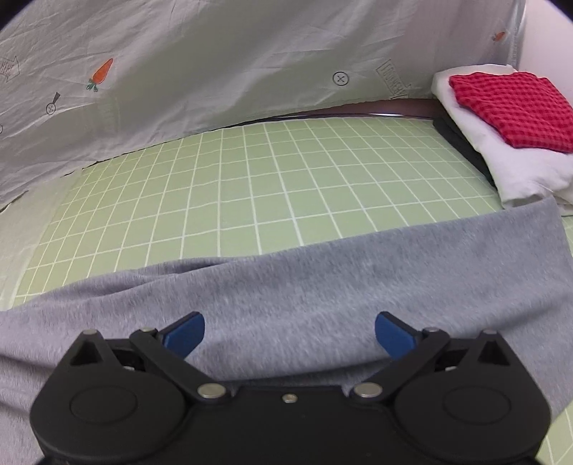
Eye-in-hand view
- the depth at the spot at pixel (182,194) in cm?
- 31.0 cm
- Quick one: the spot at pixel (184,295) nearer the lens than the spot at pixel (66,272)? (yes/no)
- yes
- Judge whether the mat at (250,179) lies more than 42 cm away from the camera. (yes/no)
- no
